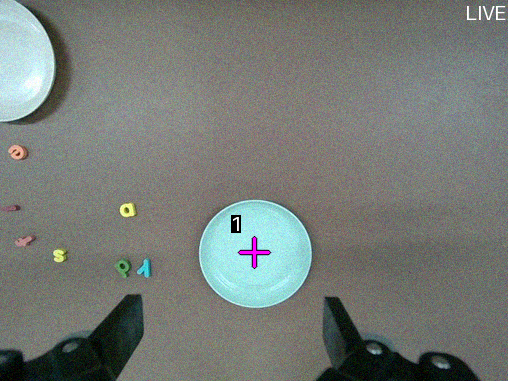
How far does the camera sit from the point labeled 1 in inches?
22 in.
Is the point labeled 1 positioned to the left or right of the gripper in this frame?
Right.
